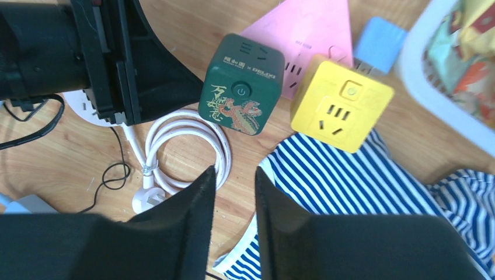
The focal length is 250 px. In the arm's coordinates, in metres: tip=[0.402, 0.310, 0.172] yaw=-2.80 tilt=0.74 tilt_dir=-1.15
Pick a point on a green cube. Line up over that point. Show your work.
Green cube: at (241, 93)
Where the gripper would land: (249, 139)
Offset right in the picture ≈ 0.000 m
Offset up in the picture ≈ 0.048 m
Picture right, in the arm's axes = (cos(yaw), sin(yaw)) = (cos(-2.80), sin(-2.80)) = (-0.942, -0.335)
Picture up, in the arm's axes = (-sin(yaw), cos(yaw)) = (0.335, -0.942)
Move = offset right × picture right + offset up × picture up = 0.000 × (-0.942, -0.335) + 0.048 × (0.335, -0.942) = (0.016, -0.045) m
Goal = tip + move = (0.402, 0.310) + (0.016, -0.045) = (0.418, 0.265) m
Distance to move = √(0.016² + (-0.045)²) = 0.048 m
Already lined up (within 0.02 m)? 0.048 ≥ 0.02, so no
